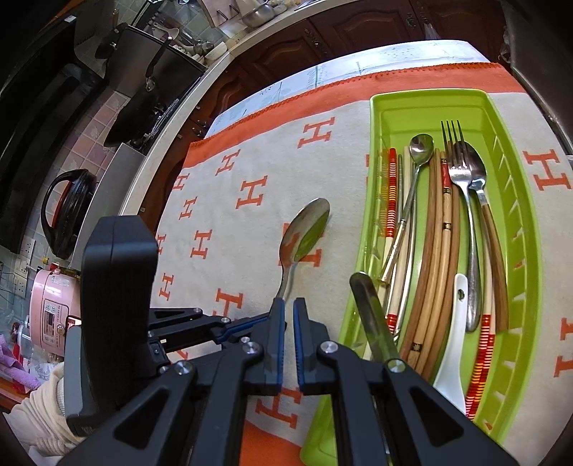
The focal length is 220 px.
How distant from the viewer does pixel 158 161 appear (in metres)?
0.452

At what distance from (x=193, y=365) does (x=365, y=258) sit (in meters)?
0.103

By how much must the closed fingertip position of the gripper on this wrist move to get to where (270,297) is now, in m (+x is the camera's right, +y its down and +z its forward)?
(-0.017, 0.010, 0.070)

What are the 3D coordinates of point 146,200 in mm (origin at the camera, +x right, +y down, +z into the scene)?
(-344, -112, 448)

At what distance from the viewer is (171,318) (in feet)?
0.479

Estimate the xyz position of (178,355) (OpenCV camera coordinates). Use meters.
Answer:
(-0.152, 0.152, 0.252)

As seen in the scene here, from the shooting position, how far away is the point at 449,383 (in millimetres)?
86

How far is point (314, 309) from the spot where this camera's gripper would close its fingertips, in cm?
4.9

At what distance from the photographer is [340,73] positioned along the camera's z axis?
0.919 feet

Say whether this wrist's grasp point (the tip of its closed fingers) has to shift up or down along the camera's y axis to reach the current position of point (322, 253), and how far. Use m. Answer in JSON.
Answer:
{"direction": "up", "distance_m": 0.031}

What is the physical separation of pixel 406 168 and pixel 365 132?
0.238 feet

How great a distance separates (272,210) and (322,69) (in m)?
0.323

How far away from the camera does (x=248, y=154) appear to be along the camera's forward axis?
1.029ft

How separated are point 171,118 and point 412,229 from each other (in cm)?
66.3

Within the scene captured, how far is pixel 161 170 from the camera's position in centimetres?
47.3

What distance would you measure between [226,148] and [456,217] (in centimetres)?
38.2

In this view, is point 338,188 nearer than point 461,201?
No

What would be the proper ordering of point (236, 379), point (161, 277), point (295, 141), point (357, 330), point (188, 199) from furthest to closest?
point (188, 199) > point (161, 277) > point (295, 141) > point (357, 330) > point (236, 379)

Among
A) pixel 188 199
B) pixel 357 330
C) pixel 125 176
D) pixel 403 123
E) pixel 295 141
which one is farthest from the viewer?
pixel 125 176

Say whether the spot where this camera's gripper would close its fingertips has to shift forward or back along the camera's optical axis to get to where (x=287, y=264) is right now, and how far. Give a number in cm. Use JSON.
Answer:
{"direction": "forward", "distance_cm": 6.0}

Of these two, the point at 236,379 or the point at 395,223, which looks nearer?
the point at 236,379

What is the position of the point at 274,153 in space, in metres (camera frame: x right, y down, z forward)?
(-0.017, -0.126, 0.275)

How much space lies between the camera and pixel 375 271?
134mm

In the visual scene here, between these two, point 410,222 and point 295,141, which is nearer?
point 410,222

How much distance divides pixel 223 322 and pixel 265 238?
101 millimetres

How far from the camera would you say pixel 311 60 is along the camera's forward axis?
1.949 ft

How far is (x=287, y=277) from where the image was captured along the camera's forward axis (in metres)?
0.192
